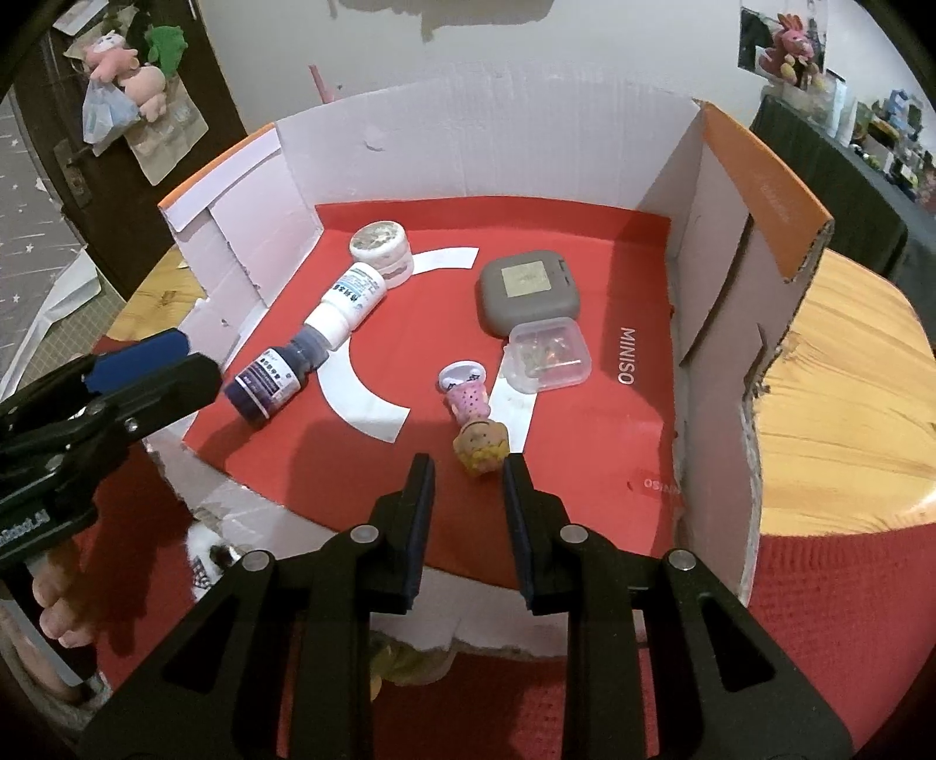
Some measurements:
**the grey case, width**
4.8 cm

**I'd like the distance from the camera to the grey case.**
17.4 cm

